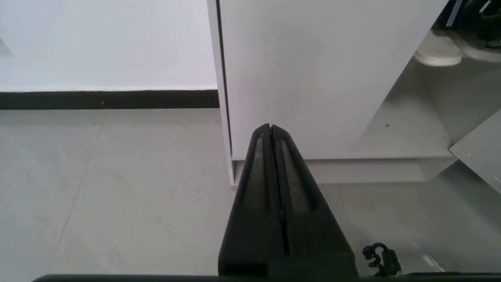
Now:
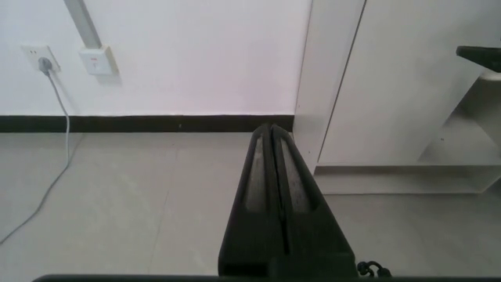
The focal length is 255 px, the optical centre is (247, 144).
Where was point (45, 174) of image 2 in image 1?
out of view
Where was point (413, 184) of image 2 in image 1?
[357, 172]
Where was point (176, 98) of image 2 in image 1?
[86, 72]
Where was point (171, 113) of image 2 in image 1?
[86, 88]
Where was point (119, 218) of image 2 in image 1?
[21, 211]
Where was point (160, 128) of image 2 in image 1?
[78, 106]
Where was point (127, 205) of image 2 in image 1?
[32, 197]
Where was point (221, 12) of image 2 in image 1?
out of view
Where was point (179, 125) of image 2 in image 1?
[99, 102]
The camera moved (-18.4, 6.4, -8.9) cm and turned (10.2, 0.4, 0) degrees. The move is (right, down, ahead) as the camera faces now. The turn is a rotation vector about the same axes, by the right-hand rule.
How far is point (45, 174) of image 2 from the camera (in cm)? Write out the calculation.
In image 1: out of view, so can't triangulate
Depth ≈ 66.1 cm
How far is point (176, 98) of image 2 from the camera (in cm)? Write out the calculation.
In image 1: (86, 72)
Lens distortion: small
Without the rotation = (86, 72) rotated by (-10.2, -0.4, 0) degrees = (89, 119)
Shift in x = 89 − 176 = -87 px
Pixels from centre = 89 − 247 = -158 px
Depth = (focal length × move right − pixels from centre × move ahead) ÷ shift = (255 × (-18.4) − (-158) × (-8.9)) ÷ (-87) = (-4692 − 1406.2) ÷ (-87) = -6098.2 ÷ (-87) = 70.1 cm
